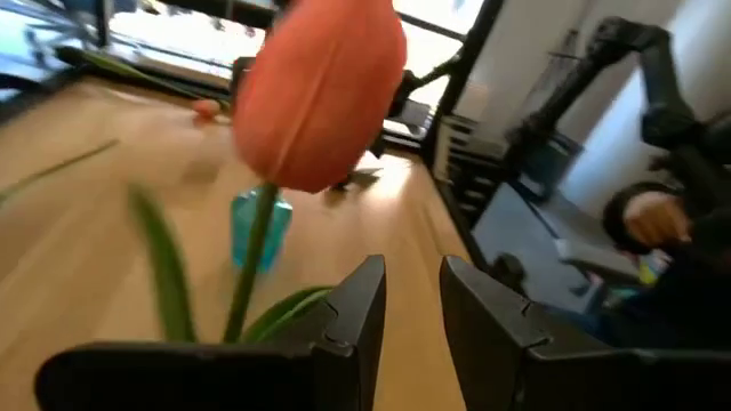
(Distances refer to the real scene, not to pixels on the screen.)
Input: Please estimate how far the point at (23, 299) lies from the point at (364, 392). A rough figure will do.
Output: 41 centimeters
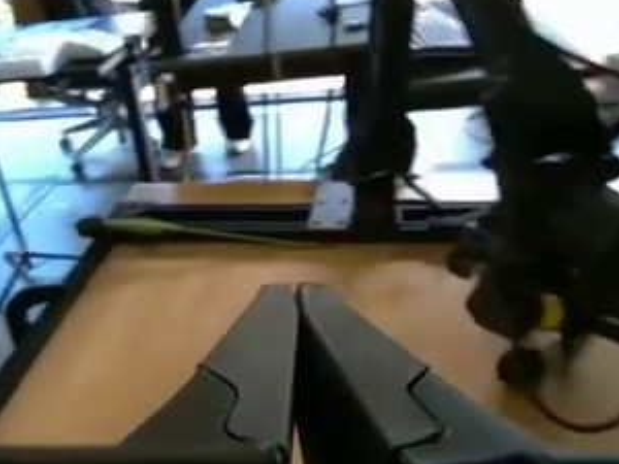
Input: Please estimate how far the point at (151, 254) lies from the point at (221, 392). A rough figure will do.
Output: 83 centimeters
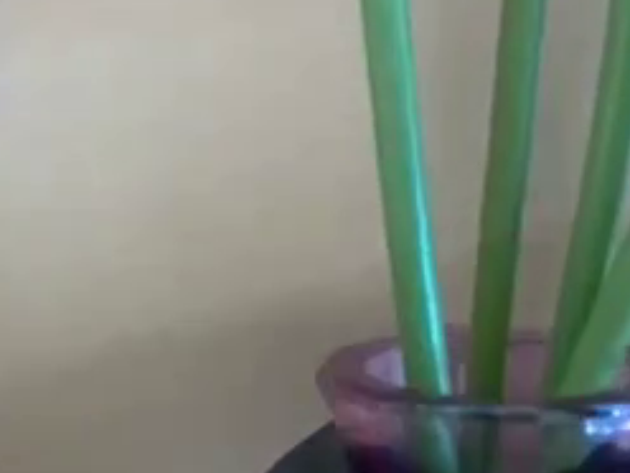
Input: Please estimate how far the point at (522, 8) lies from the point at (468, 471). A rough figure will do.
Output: 5 centimeters
